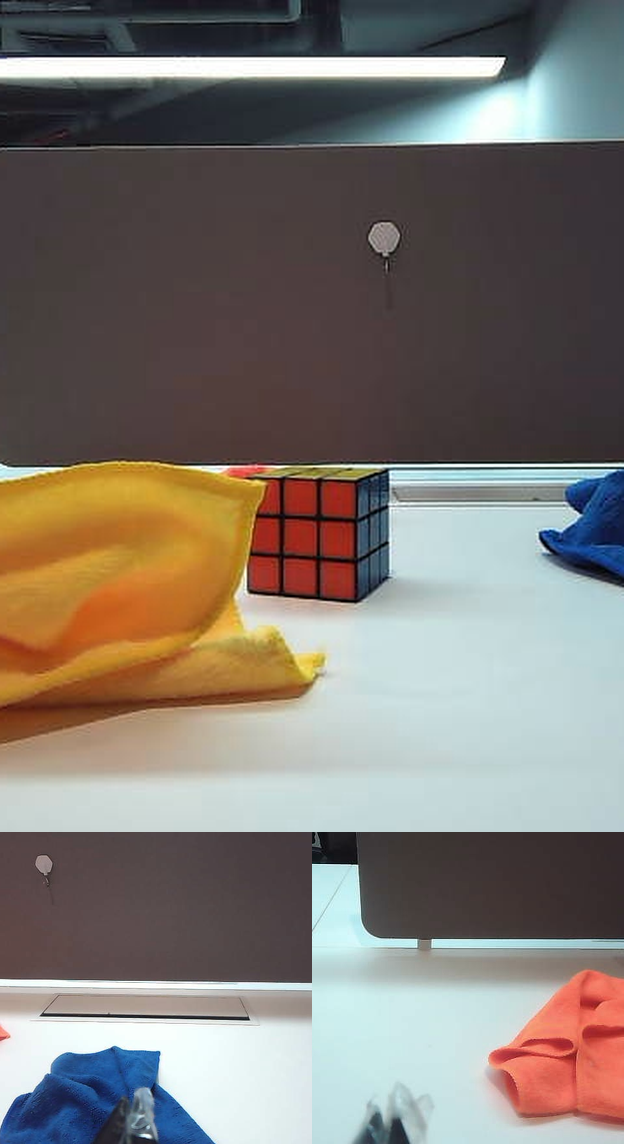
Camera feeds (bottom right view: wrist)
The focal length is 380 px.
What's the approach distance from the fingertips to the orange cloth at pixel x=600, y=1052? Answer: 227 millimeters.
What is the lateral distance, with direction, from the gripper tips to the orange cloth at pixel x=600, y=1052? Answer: 180 millimeters to the right.
